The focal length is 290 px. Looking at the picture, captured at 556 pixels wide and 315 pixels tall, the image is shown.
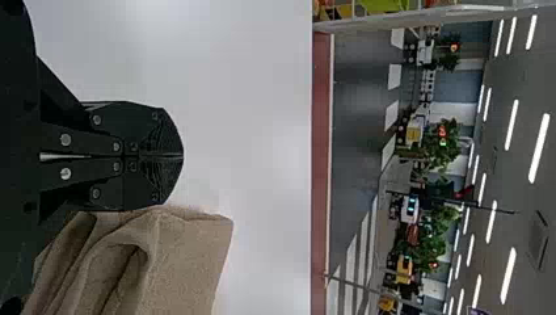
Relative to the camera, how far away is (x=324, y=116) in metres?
3.010

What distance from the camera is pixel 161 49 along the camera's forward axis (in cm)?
26.7

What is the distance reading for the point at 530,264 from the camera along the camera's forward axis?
4.560 meters

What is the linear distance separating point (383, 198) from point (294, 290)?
6.498 meters

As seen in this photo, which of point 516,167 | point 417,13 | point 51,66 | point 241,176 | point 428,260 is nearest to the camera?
point 51,66

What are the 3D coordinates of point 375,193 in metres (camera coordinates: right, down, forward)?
(2.021, 0.774, 5.880)

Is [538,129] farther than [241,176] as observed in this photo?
Yes

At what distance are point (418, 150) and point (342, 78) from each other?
5630 millimetres

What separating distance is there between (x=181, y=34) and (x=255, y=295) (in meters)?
0.406

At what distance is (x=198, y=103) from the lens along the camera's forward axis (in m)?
0.315

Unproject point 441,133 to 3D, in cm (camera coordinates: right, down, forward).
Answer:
(497.1, -70.2, 860.5)

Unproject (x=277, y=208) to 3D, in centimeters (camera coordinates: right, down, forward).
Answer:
(-0.1, 9.2, 50.8)

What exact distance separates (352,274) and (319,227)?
213.2cm

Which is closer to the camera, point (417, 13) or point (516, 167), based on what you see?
point (417, 13)

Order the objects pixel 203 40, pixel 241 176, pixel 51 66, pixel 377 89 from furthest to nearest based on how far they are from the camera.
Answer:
pixel 377 89 → pixel 241 176 → pixel 203 40 → pixel 51 66

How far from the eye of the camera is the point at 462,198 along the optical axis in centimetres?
590.9

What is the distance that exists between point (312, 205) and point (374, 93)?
2.820 m

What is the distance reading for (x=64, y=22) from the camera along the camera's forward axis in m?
0.197

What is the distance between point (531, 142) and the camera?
209.51 inches

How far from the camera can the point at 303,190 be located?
603 millimetres

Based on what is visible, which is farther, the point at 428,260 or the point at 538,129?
the point at 428,260

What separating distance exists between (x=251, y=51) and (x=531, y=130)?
704.3 cm

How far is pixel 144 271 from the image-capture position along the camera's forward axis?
0.234 meters
